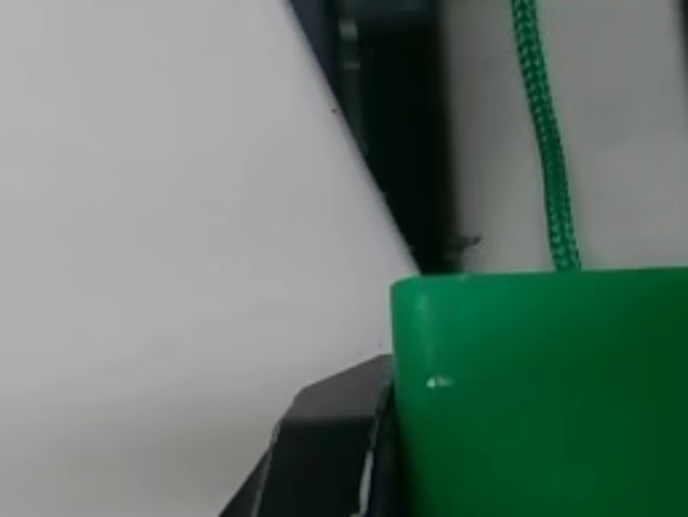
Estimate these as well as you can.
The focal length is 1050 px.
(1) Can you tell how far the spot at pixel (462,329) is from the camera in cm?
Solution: 8.1
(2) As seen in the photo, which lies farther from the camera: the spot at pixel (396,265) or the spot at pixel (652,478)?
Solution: spot at pixel (396,265)
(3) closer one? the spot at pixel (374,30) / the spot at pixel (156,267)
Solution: spot at pixel (374,30)
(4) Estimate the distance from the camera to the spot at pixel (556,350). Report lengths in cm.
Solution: 8.0
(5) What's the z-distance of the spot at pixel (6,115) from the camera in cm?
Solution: 12.1
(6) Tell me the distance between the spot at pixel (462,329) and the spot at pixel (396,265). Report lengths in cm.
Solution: 3.0
